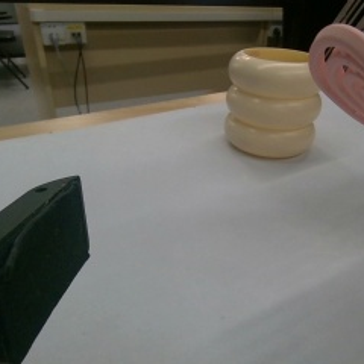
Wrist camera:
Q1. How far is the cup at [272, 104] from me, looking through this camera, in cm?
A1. Approximately 32.4 centimetres

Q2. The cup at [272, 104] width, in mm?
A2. Approximately 98 millimetres

